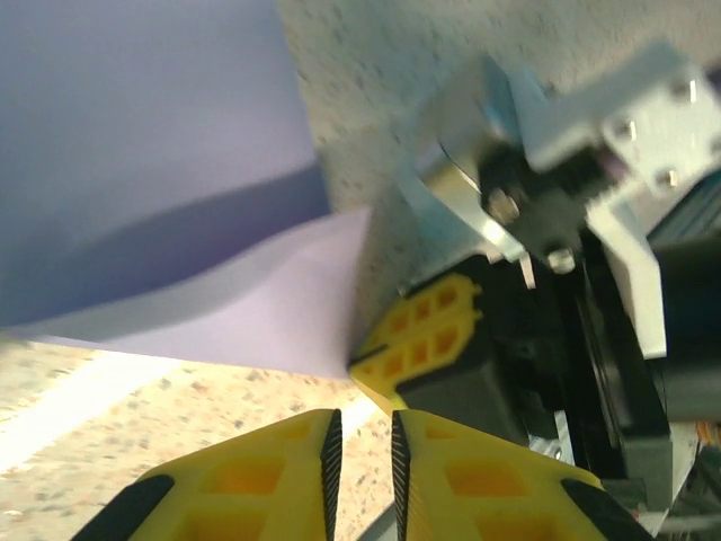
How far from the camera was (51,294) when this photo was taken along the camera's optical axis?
11.0cm

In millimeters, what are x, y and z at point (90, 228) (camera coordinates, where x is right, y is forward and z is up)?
(-69, 112, 11)

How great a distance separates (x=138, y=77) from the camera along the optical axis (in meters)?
0.111

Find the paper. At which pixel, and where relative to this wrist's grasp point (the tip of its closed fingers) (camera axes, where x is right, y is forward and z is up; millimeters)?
(148, 169), offset (-59, 25, 61)

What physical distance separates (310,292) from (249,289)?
2.5 cm

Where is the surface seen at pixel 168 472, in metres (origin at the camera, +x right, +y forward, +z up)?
(-0.028, 0.064, -0.030)

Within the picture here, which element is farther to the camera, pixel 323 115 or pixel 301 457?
pixel 323 115

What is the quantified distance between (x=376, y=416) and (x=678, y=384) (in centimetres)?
12.0

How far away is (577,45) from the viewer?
241 millimetres

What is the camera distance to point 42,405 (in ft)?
0.373

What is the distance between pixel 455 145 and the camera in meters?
0.093

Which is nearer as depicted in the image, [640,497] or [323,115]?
[640,497]

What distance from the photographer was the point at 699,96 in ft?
0.235

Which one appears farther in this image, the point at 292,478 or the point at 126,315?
the point at 126,315

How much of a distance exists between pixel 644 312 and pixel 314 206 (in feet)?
0.342

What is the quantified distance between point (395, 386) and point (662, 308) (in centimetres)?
8.3

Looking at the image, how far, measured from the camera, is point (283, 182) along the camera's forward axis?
0.144 meters

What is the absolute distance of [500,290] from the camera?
14.4 centimetres
